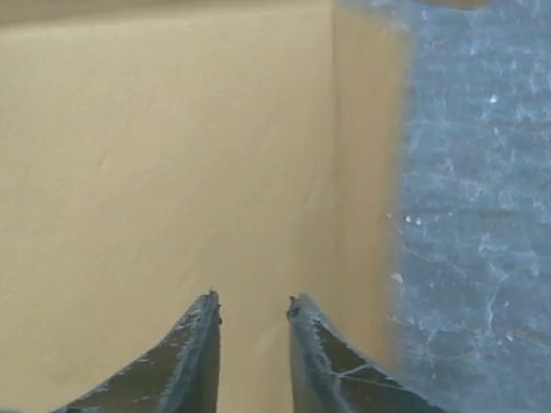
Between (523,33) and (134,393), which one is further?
(523,33)

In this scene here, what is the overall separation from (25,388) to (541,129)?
0.384 m

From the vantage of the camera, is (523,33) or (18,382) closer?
(18,382)

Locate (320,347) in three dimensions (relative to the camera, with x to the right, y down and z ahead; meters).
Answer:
(0.008, 0.026, 0.105)

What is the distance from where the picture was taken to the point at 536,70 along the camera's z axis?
46.8 cm

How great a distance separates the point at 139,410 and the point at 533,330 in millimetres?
316

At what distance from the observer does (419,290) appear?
364 millimetres

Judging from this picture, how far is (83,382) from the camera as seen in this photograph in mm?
275

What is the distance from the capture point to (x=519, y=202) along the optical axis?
1.294 ft

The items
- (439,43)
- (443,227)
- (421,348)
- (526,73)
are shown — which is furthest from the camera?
(439,43)

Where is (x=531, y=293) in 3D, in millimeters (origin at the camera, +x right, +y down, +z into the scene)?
(155, 53, 352)

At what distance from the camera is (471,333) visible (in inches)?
13.43

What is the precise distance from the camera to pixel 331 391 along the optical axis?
0.084 meters

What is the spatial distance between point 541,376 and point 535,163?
0.159 meters

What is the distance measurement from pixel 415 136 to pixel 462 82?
2.76 inches

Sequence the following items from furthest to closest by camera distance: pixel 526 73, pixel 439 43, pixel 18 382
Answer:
1. pixel 439 43
2. pixel 526 73
3. pixel 18 382

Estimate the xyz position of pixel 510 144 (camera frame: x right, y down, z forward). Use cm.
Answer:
(17.0, -4.5, 42.6)

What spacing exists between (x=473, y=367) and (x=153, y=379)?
0.282 metres

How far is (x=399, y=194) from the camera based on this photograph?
41.2cm

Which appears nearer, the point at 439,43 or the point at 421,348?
the point at 421,348

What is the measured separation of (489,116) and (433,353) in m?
0.201

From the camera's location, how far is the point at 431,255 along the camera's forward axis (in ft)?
1.239

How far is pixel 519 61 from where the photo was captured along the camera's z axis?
477 mm
